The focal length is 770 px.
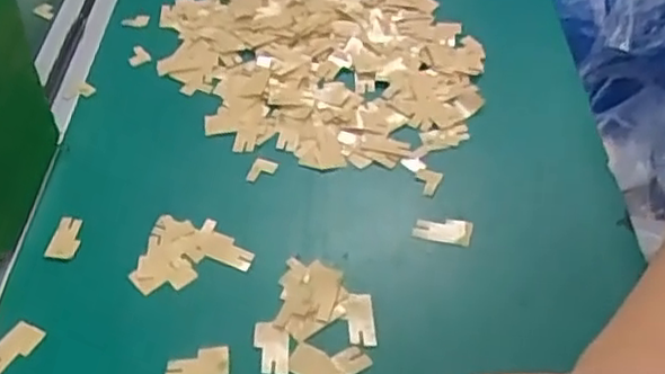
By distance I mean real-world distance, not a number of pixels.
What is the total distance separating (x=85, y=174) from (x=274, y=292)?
13.2 cm

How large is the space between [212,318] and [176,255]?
0.137 ft

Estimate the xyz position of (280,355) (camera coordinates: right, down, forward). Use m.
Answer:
(-0.023, 0.073, 0.337)

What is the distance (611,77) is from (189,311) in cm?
62.1

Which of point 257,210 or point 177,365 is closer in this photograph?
point 177,365

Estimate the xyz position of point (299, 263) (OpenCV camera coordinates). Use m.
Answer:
(-0.016, 0.036, 0.371)

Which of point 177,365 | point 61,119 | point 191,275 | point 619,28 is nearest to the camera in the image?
point 177,365

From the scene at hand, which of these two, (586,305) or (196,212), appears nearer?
(586,305)

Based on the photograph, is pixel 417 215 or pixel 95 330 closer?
pixel 95 330

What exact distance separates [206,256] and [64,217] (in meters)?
0.081

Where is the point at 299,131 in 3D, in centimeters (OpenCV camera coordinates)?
(-1.9, -3.2, 43.5)

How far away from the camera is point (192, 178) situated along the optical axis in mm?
410

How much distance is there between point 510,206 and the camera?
400 millimetres

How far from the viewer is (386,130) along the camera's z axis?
43.9 cm

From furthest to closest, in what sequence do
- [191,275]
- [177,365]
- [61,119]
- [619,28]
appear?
1. [619,28]
2. [61,119]
3. [191,275]
4. [177,365]

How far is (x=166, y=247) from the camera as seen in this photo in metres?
0.379

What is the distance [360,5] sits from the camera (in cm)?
51.8

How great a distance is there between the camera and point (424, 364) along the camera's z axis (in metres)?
0.341

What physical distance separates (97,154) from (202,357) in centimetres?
14.6

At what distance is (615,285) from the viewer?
361 mm

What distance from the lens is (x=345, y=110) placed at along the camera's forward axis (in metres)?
0.447

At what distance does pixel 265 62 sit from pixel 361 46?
62mm

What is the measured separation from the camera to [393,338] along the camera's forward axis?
0.348 m
